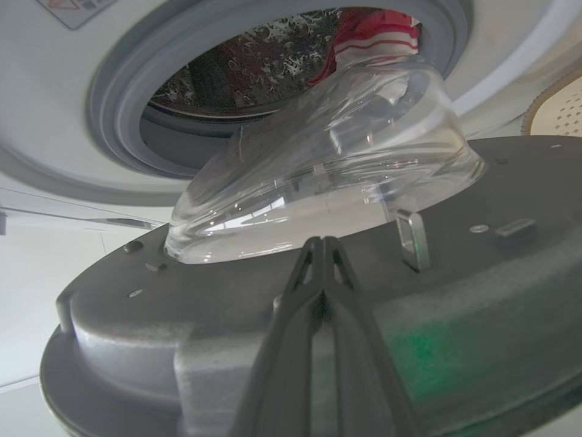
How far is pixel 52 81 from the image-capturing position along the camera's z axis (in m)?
0.16

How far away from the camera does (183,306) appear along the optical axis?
0.491 ft

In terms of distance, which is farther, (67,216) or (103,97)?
(67,216)

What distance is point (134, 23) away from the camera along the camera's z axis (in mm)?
142

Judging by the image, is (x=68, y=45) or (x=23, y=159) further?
(x=23, y=159)

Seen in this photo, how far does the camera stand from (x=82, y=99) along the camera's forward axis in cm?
18.0

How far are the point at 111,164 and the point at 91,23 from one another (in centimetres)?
14.7

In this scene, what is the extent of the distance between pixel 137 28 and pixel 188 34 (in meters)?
0.02

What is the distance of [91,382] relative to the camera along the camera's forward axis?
152mm

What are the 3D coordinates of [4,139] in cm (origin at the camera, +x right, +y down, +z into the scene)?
(-18.1, -5.0, 19.4)

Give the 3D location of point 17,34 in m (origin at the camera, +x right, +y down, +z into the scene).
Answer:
(-0.118, -0.079, 0.129)

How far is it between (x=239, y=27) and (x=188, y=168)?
0.548ft

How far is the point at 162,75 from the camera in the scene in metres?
0.17

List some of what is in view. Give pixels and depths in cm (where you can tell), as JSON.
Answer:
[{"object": "door", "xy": [468, 291]}, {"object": "glass bowl", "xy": [324, 157]}, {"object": "washer", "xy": [14, 121], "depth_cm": 18.0}, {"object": "drum", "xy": [239, 60]}, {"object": "latch hook", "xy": [411, 239]}]

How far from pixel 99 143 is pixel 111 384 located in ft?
0.54

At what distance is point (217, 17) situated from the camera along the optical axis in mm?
148

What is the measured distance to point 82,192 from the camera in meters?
0.30
